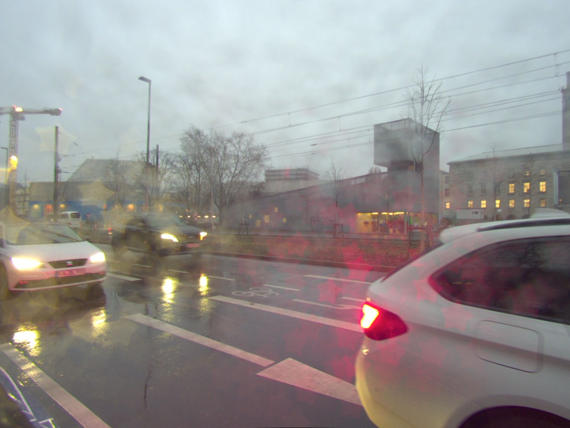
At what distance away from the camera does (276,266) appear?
11070 mm

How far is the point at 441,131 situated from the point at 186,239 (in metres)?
9.34

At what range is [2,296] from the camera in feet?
23.0

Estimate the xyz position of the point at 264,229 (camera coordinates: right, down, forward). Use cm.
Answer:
(-330, 253, 5882)

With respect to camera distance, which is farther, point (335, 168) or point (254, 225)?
point (254, 225)

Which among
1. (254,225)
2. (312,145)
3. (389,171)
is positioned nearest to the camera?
(312,145)

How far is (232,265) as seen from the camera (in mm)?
11176

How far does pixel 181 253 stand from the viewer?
1283cm

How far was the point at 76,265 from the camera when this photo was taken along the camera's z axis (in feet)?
24.3

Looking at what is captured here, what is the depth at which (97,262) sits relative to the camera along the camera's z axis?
7.92 m

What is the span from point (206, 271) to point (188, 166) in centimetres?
5045

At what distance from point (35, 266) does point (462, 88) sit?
7922 millimetres

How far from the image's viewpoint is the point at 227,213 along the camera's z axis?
66.3 m

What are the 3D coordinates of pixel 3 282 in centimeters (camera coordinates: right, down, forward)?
(-527, 124, 687)

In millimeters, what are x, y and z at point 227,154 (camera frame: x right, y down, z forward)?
(-2855, -2830, 17626)

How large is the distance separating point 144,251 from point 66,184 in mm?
22131

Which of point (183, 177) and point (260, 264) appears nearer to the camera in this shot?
point (260, 264)

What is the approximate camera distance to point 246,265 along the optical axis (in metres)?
10.9

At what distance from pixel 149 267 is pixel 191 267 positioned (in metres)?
2.03

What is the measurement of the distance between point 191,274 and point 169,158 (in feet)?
216

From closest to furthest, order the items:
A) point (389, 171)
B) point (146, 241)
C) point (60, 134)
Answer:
point (146, 241)
point (60, 134)
point (389, 171)

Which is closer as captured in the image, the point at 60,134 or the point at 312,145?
the point at 312,145

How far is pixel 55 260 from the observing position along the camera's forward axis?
23.5ft
